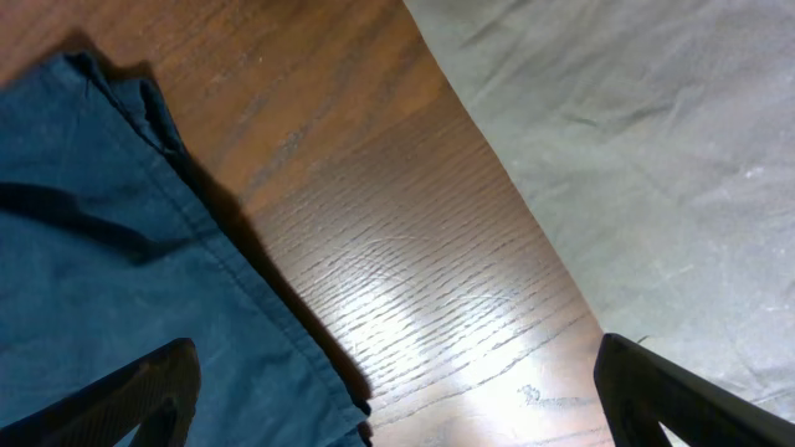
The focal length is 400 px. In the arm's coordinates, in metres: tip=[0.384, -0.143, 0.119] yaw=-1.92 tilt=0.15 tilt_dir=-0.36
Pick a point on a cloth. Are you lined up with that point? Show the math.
Cloth: pixel (128, 277)
Spot straight below the gripper: (394, 221)
Gap right in the image ~ -0.155 m
Gap up in the image ~ -0.036 m
Image right, in the arm's axes = (cos(yaw), sin(yaw)) = (cos(-1.92), sin(-1.92)) = (-0.342, -0.940)
Image up, in the arm's axes = (-sin(yaw), cos(yaw)) = (0.940, -0.342)
Move = gap right * image right + gap up * image up = -0.155 * (-0.342, -0.940) + (-0.036) * (0.940, -0.342) = (0.019, 0.158) m
New position = tip + move = (0.384, -0.143) + (0.019, 0.158) = (0.403, 0.015) m
Length of the move = sqrt(0.019**2 + 0.158**2) = 0.159 m
Lined up (within 0.02 m)? 0.159 >= 0.02, so no
